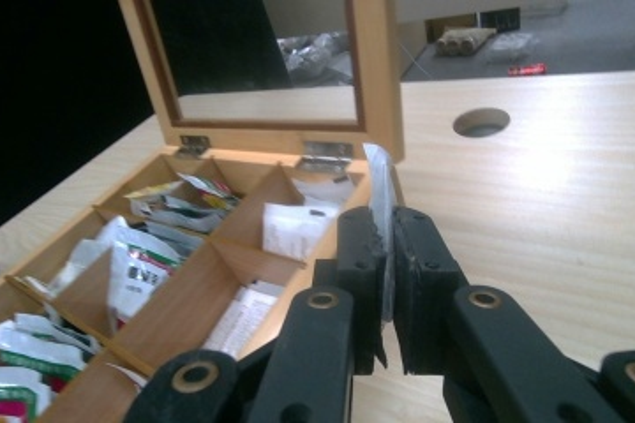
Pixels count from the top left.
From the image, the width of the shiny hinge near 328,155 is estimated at 18 millimetres.
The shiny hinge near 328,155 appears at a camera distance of 240 millimetres.
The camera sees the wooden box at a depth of 264 millimetres.
